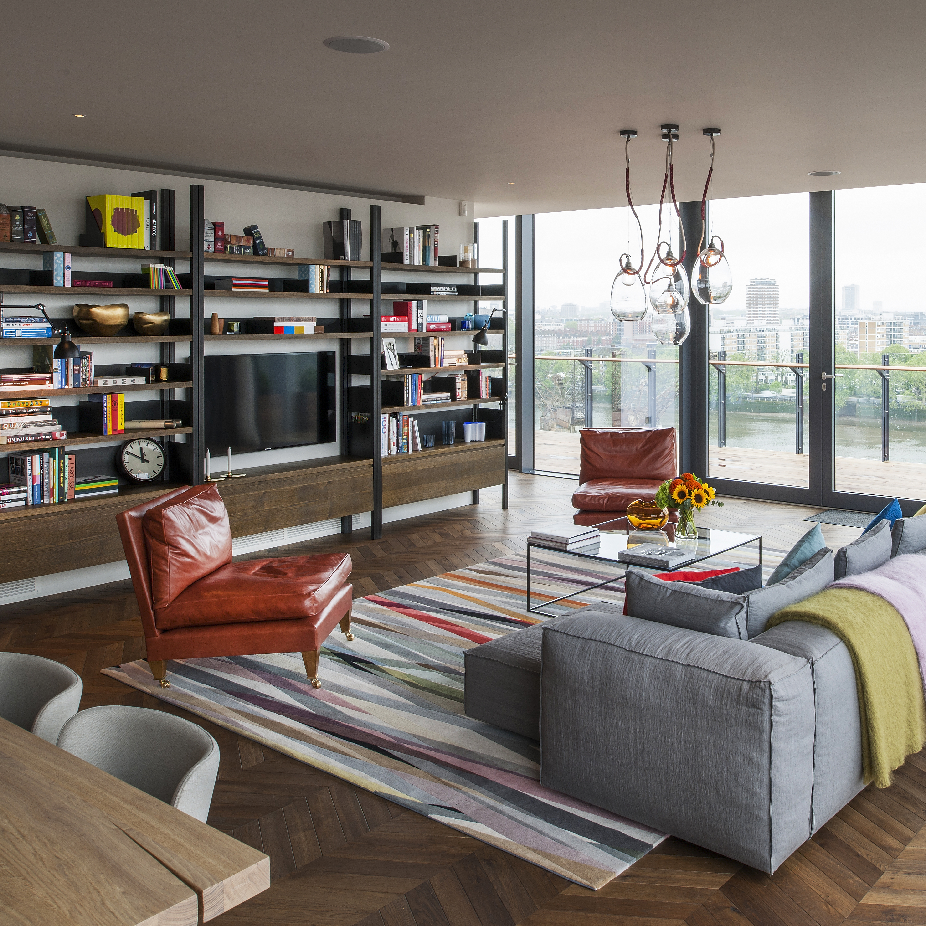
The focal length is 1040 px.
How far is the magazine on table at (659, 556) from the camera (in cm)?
500.4
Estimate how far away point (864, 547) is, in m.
3.770
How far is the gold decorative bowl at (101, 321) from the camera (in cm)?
550.8
